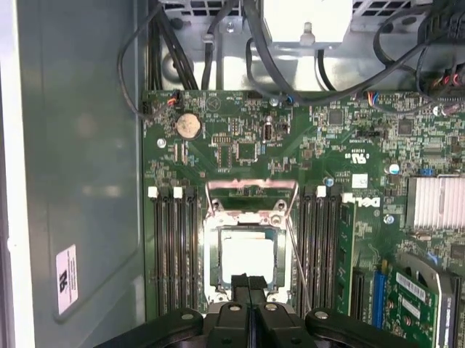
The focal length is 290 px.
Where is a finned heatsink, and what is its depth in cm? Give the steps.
Location: (437, 199)
Edges: (435, 177), (435, 228)
Size in pixels = 228 - 177 = 51 px
True size ~ 4.3 cm
Distance from the camera = focal length * true size / size in pixels = 290 * 4.3 / 51 = 24.5 cm
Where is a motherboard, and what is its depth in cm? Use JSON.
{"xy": [249, 172], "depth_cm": 24.7}
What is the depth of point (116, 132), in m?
0.199
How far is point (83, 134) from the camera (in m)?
0.155
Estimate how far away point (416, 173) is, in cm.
24.3
